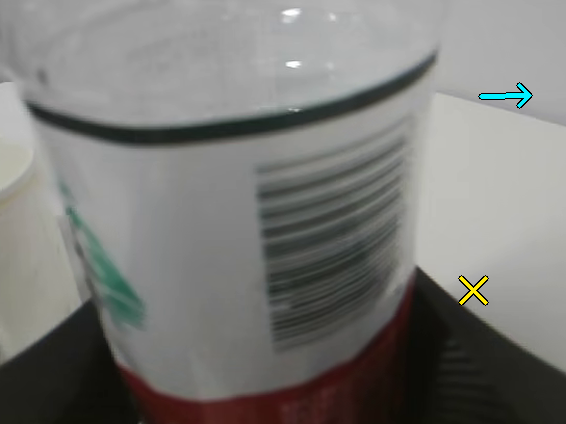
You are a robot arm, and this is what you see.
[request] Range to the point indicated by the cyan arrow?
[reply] around 32.8cm
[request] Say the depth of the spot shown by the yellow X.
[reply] around 21.3cm
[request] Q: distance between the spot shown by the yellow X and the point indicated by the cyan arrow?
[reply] around 17.6cm
